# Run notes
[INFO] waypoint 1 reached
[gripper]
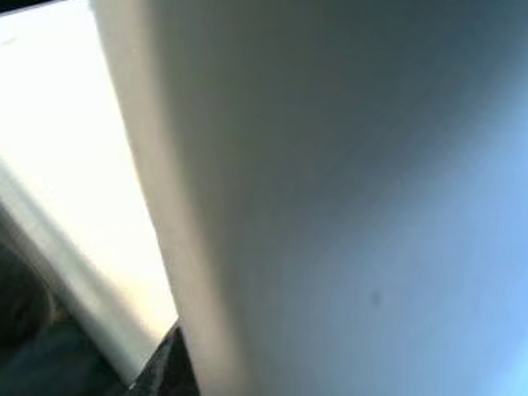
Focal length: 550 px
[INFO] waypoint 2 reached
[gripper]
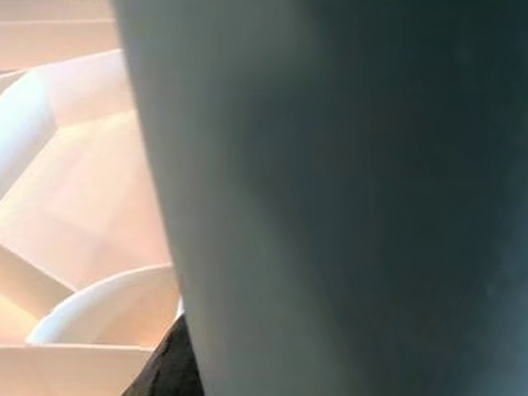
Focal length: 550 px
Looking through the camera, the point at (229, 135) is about 0.05m away.
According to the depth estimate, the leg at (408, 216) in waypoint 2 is 0.05m from the camera.
